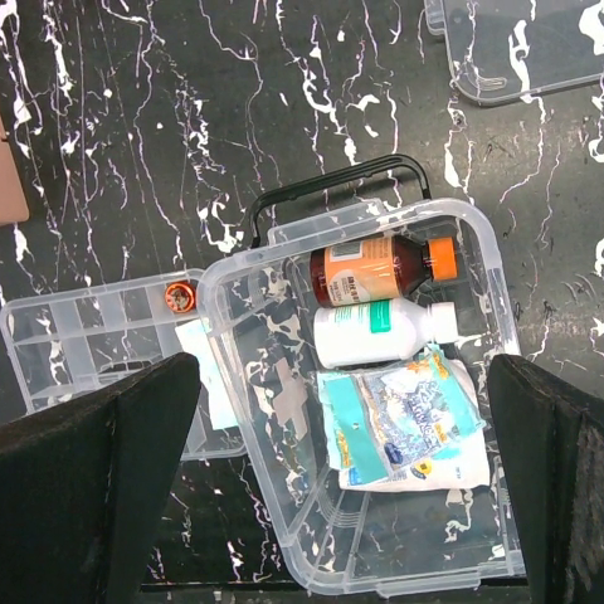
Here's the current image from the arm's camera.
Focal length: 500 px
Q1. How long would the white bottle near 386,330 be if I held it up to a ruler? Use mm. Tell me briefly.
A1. 100 millimeters or so.

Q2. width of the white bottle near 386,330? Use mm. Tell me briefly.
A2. I'd say 42 millimeters.

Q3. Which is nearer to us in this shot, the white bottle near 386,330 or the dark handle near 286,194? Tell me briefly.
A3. the dark handle

